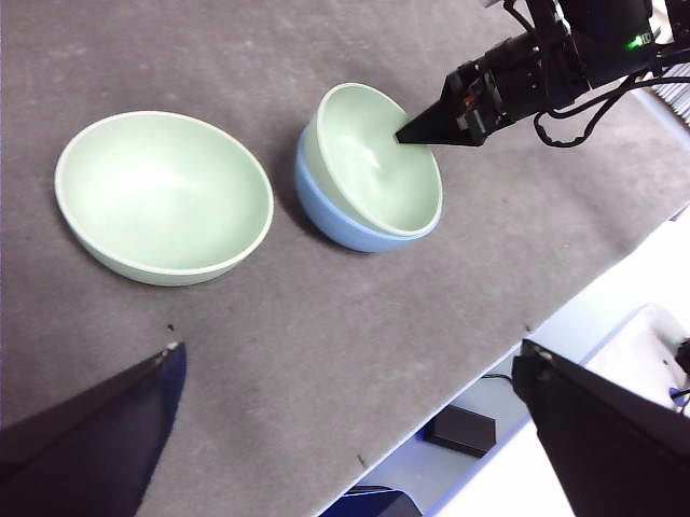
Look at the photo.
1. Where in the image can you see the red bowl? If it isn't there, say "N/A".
N/A
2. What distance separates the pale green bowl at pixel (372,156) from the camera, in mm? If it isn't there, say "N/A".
467 millimetres
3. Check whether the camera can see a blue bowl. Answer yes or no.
yes
